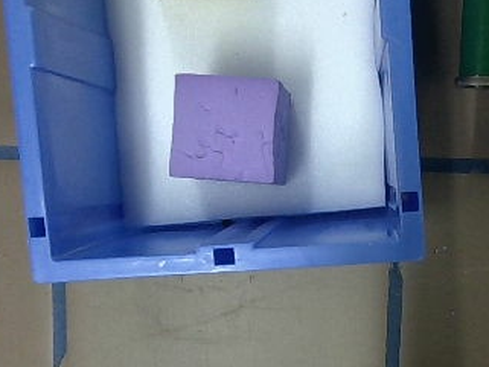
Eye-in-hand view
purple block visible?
Yes

